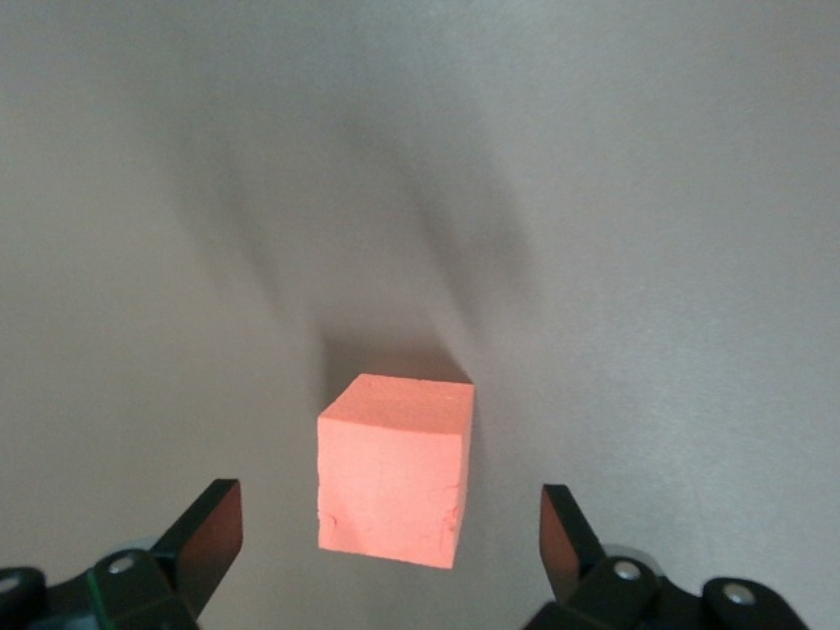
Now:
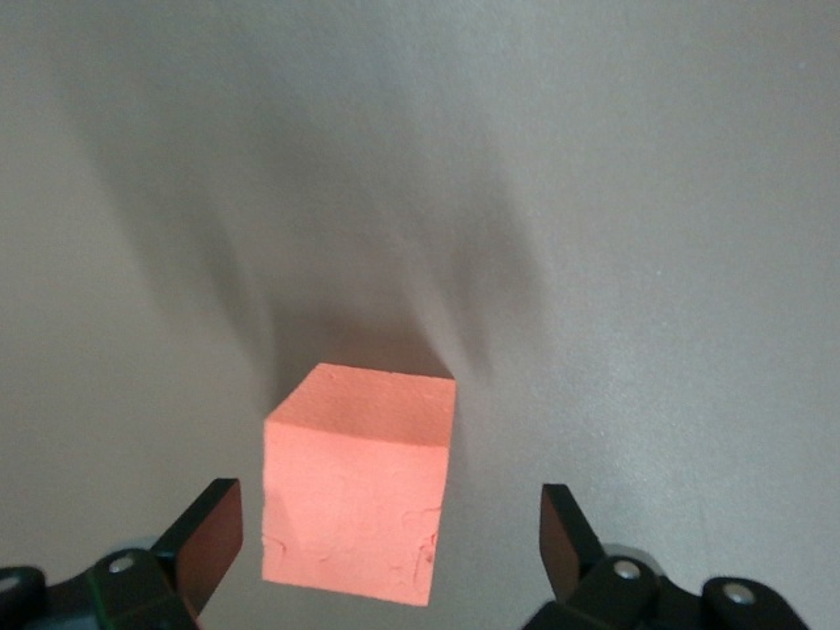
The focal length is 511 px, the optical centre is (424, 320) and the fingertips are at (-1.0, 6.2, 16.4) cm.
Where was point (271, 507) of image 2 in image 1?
[324, 488]
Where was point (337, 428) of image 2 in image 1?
[374, 422]
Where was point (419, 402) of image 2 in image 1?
[441, 402]
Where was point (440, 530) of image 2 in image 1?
[463, 510]
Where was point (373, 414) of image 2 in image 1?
[403, 411]
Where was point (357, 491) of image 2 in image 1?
[391, 473]
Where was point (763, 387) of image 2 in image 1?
[745, 385]
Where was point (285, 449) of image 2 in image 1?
[334, 440]
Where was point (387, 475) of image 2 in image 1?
[415, 459]
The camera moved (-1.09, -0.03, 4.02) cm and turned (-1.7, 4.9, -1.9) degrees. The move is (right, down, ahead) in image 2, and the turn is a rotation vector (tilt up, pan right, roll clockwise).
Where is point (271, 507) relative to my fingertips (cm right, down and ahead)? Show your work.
In image 1: (324, 488)
Lens distortion: small
Corrected for the turn = (324, 488) rotated by (1.7, -4.9, 1.9) degrees = (274, 471)
Parallax in y = 471 − 507 = -36 px
Pixels from centre = 471 − 320 = 151 px
Depth = (focal length × move down − pixels from centre × move ahead) / parallax = (511 × (-0.03) − 151 × 4.02) / (-36) = (-15.33 − 607.02) / (-36) = -622.35 / (-36) = 17.3 cm
Right of the camera = (x − centre x) × depth / focal length = (271 − 424) × 17.3 / 511 = -5.2 cm
Down from the camera = (y − centre y) × depth / focal length = (507 − 320) × 17.3 / 511 = 6.3 cm
From the fingertips = (right, down, depth) − fingertips = (-5.2, 6.3, 17.3) − (-1.0, 6.2, 16.4) = (-4.2, 0.1, 0.9) cm
Between the fingers? maybe
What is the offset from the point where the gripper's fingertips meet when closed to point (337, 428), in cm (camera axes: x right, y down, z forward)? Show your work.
In image 1: (374, 422)
Lens distortion: small
Corrected for the turn = (374, 422) rotated by (1.7, -4.9, 1.9) degrees = (327, 405)
Parallax in y = 405 − 428 = -23 px
Pixels from centre = 405 − 320 = 85 px
Depth = (focal length × move down − pixels from centre × move ahead) / parallax = (511 × (-0.03) − 85 × 4.02) / (-23) = (-15.33 − 341.7) / (-23) = -357.03 / (-23) = 15.5 cm
Right of the camera = (x − centre x) × depth / focal length = (337 − 424) × 15.5 / 511 = -2.6 cm
Down from the camera = (y − centre y) × depth / focal length = (428 − 320) × 15.5 / 511 = 3.3 cm
From the fingertips = (right, down, depth) − fingertips = (-2.6, 3.3, 15.5) − (-1.0, 6.2, 16.4) = (-1.6, -2.9, -0.9) cm
Between the fingers? no
